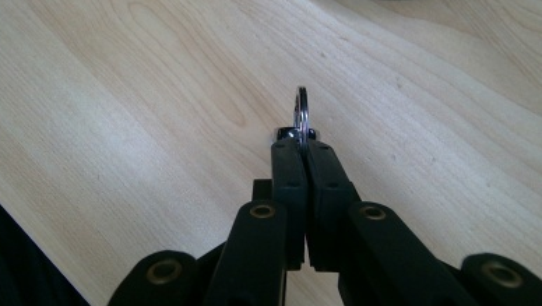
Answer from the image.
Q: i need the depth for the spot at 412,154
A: 6.7 in
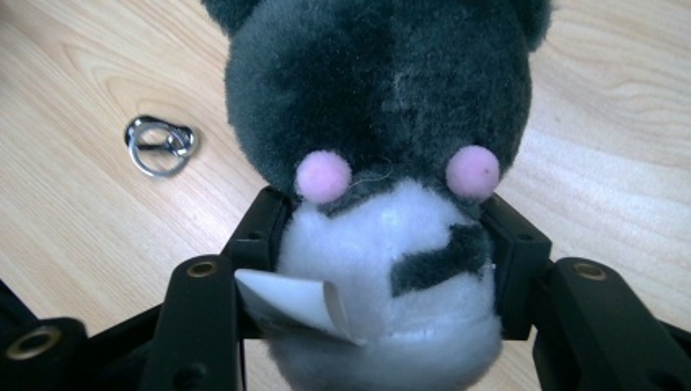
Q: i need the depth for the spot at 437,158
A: 2.9 in
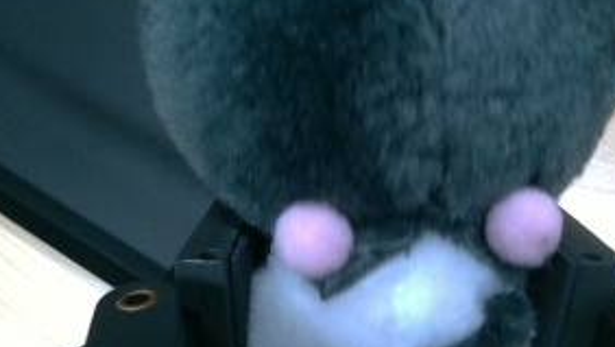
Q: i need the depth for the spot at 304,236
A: 2.9 in
